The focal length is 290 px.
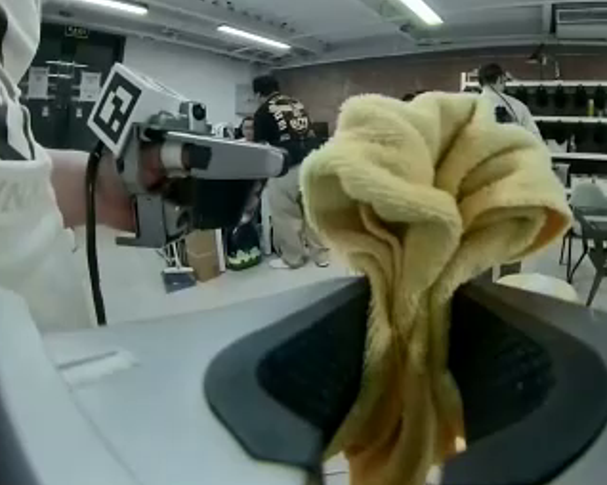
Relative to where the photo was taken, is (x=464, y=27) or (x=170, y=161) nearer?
(x=170, y=161)

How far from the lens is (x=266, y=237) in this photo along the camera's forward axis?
3044 millimetres

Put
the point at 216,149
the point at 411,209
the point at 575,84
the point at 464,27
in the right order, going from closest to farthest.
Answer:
the point at 411,209, the point at 216,149, the point at 575,84, the point at 464,27

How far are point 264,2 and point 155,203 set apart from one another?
4.33 meters

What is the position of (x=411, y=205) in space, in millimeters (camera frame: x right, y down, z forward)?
(29, -9, 76)

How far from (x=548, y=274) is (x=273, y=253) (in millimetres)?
2621

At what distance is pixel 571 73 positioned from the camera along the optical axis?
2085 millimetres

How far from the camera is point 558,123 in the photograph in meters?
2.15

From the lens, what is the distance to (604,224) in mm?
1223

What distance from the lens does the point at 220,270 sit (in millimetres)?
2754

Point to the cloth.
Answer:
[432, 199]

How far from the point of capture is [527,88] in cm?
224.3

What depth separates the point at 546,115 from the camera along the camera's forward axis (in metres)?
2.26

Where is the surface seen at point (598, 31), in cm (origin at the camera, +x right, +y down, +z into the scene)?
(331.2, -225.2, 148.5)

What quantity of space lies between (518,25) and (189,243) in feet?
15.63

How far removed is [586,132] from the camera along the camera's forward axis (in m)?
1.96

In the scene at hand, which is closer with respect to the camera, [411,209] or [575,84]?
[411,209]

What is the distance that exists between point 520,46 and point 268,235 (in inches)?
160.15
